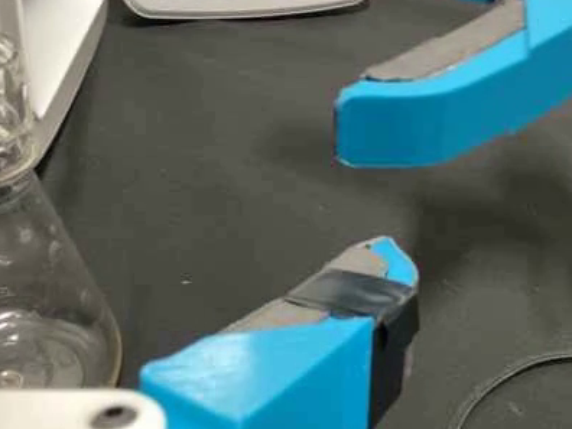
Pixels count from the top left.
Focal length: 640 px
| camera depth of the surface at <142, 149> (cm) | 38.8 |
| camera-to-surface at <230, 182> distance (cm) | 37.3 |
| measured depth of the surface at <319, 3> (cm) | 61.7 |
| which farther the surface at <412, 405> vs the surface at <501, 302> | surface at <501, 302> |
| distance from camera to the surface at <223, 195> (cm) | 36.2 |
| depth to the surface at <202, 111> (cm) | 43.7 |
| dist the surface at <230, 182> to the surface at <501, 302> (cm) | 16.2 |
